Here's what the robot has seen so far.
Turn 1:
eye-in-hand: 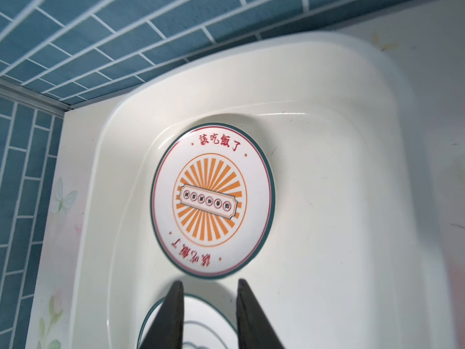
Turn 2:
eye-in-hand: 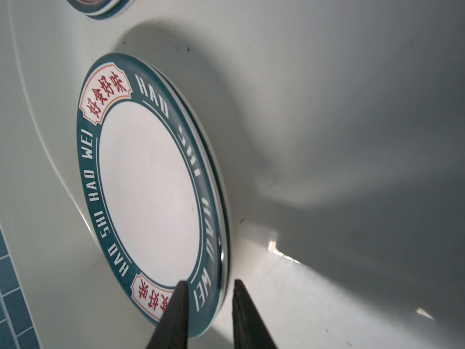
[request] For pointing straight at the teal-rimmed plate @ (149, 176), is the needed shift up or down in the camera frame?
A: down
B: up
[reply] B
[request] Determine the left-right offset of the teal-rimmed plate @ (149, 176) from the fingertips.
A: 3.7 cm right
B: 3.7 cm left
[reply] B
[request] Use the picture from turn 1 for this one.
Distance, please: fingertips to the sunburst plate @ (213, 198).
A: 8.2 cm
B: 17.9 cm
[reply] B
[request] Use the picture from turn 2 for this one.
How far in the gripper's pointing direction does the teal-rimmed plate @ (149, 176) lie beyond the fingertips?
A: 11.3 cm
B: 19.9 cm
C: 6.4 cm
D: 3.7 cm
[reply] C
